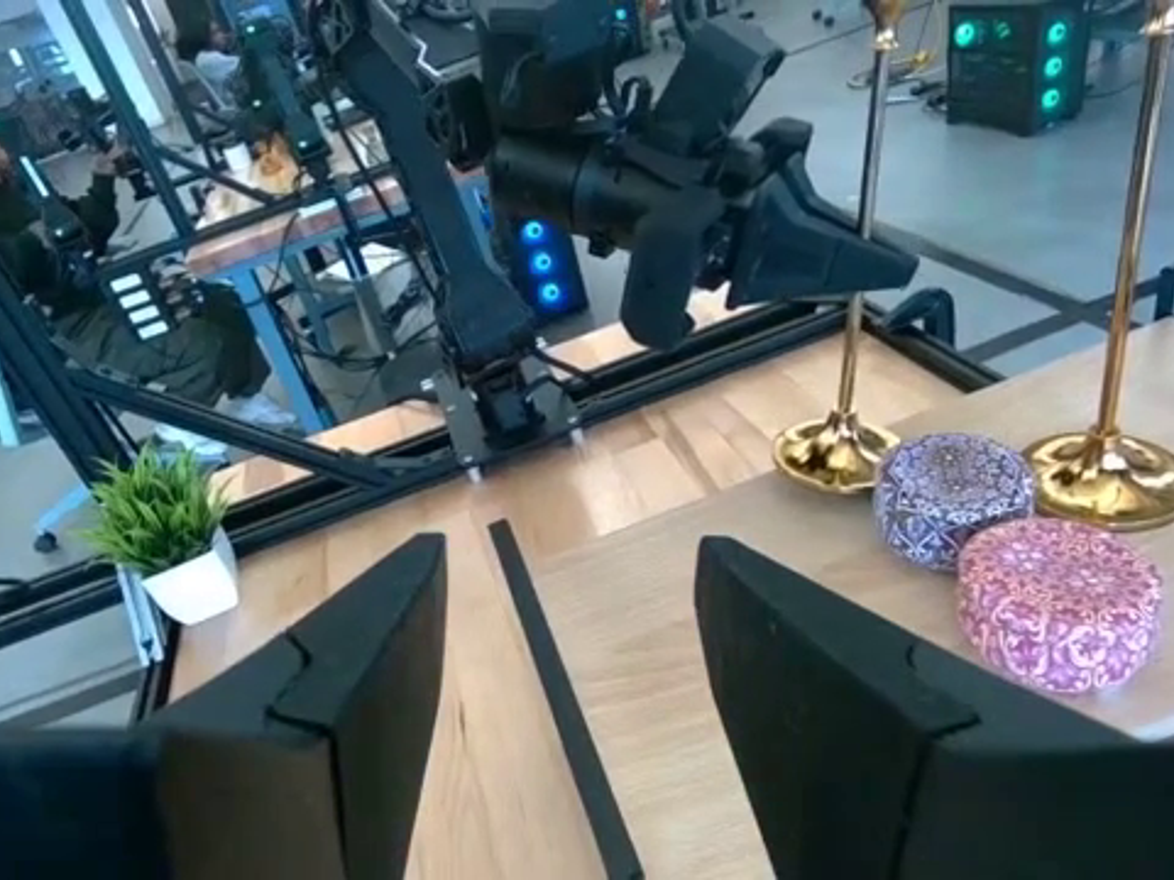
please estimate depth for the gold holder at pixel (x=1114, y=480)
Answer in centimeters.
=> Approximately 35.0 cm.
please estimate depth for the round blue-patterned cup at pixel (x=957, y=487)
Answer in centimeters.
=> Approximately 33.7 cm.
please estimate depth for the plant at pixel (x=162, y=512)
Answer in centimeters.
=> Approximately 65.4 cm.
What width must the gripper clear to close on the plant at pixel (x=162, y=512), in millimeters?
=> Approximately 101 mm.
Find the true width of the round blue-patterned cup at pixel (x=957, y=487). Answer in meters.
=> Approximately 0.069 m.
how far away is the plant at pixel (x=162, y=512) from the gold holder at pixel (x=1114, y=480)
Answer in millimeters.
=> Approximately 633 mm.
